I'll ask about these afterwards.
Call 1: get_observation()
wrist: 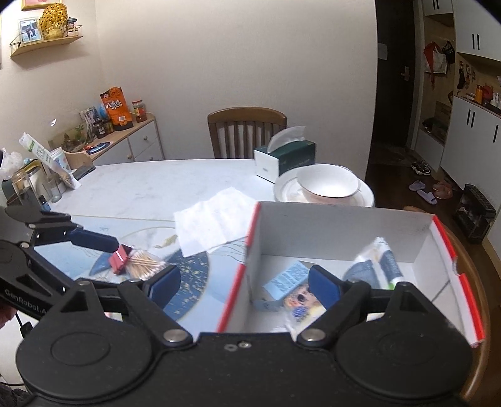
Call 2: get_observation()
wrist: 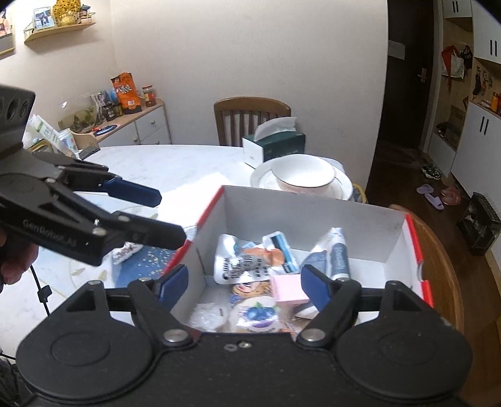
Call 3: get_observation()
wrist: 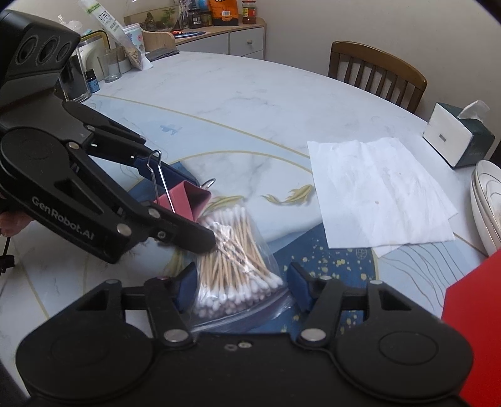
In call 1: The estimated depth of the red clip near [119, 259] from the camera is 36 cm.
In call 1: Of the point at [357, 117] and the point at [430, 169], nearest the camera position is the point at [357, 117].
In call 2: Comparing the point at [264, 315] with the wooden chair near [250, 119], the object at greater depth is the wooden chair near [250, 119].
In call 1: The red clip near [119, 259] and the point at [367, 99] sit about 132 cm from each other.
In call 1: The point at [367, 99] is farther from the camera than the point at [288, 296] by 74 cm.
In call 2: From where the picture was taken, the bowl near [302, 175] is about 44 cm away.
